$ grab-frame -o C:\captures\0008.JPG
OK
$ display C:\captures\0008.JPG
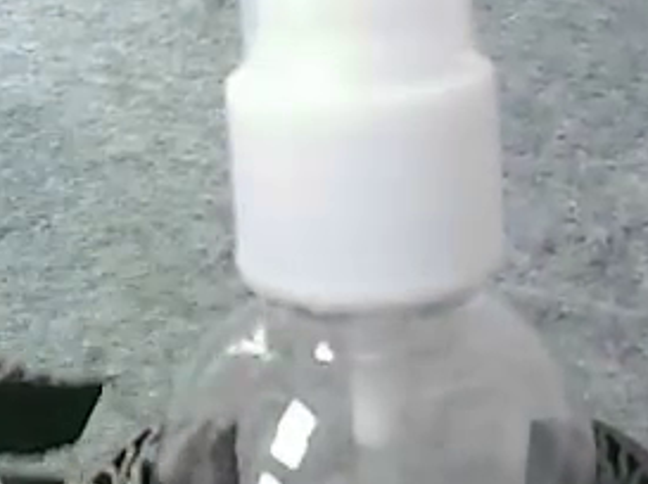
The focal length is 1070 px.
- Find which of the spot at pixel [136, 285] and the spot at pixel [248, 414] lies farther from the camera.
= spot at pixel [136, 285]
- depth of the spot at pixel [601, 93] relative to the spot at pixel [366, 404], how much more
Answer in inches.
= 14.4
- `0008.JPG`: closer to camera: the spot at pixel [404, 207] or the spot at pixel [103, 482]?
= spot at pixel [404, 207]
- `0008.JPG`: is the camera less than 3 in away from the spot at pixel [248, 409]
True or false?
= false
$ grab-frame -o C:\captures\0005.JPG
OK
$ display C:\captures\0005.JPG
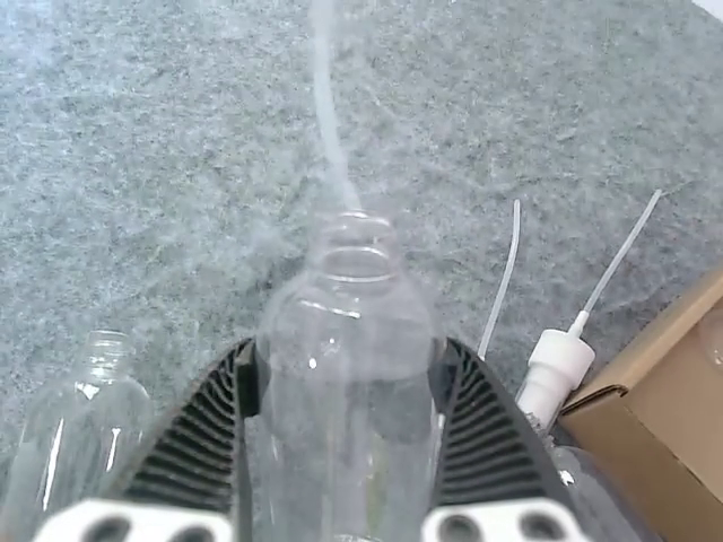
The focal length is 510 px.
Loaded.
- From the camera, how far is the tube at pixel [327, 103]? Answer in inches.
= 11.3
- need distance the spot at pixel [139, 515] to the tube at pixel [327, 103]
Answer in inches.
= 9.8
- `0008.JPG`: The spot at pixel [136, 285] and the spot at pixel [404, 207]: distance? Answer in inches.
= 12.6
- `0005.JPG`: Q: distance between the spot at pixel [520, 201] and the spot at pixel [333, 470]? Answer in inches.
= 7.0
